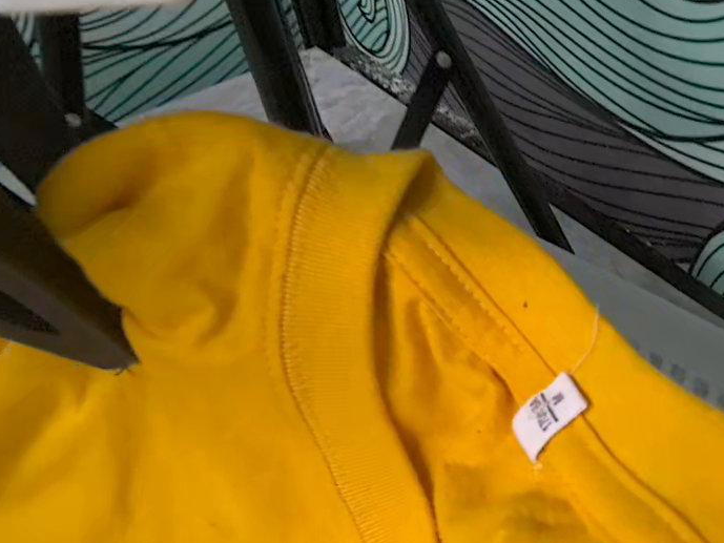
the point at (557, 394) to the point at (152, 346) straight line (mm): 107
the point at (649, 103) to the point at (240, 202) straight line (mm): 312
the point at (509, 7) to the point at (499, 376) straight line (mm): 384
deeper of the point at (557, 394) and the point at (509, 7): point at (509, 7)
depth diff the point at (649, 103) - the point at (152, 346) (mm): 210
